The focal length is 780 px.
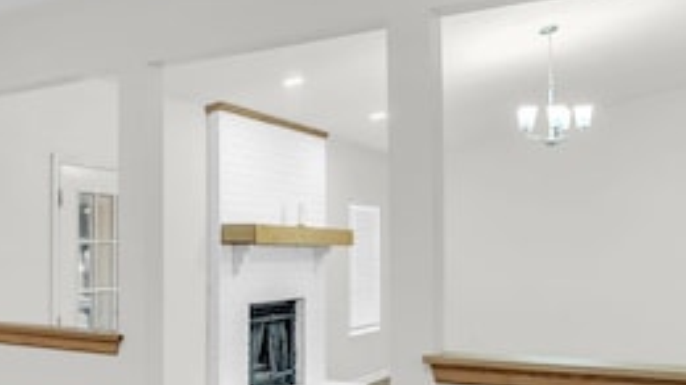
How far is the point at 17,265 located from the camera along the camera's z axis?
453 cm

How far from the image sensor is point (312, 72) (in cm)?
511

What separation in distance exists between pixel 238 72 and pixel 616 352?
5.11m

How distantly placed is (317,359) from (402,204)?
171 inches

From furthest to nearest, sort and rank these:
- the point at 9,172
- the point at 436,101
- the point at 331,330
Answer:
the point at 331,330, the point at 9,172, the point at 436,101

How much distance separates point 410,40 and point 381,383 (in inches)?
240

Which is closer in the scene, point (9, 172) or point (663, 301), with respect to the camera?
point (9, 172)

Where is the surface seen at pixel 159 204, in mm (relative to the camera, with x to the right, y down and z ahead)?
(-819, 50, 3411)

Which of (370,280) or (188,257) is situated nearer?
(188,257)

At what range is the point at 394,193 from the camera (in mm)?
2927

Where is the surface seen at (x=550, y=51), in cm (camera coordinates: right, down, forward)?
(130, -91, 578)

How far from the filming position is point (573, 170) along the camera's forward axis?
8.31m

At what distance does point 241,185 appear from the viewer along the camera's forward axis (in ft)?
19.6

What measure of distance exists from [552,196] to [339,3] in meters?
5.73

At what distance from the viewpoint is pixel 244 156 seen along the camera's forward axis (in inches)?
237

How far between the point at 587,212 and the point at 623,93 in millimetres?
1136

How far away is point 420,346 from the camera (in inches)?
111

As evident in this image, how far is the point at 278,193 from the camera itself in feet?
21.3

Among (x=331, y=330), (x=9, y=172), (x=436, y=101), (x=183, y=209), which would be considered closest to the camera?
(x=436, y=101)

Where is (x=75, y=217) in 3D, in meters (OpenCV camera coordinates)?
(-1.79, 0.16, 5.01)

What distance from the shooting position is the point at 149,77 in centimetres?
343

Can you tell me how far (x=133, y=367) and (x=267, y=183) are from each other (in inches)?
124

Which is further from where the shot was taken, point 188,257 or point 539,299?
point 539,299
